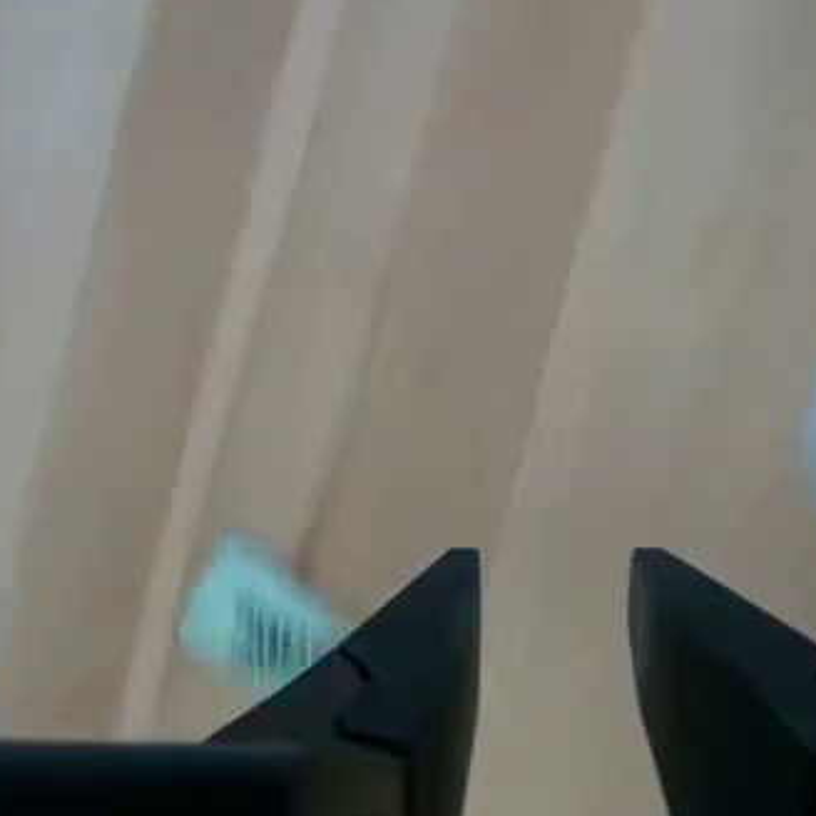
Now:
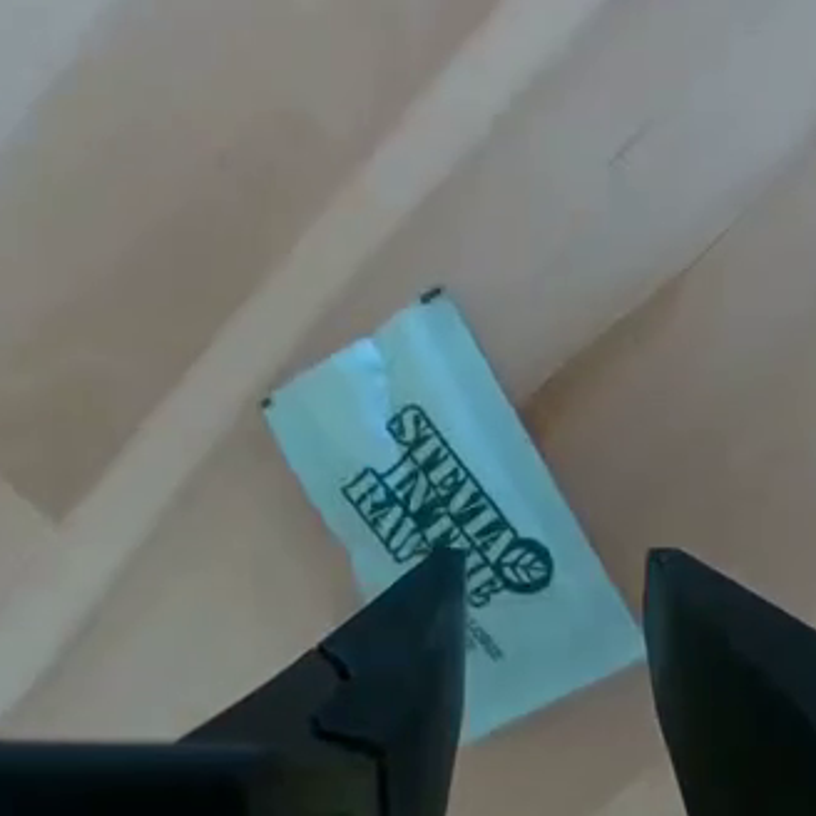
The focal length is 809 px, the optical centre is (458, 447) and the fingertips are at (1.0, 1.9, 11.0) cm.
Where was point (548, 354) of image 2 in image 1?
[299, 522]
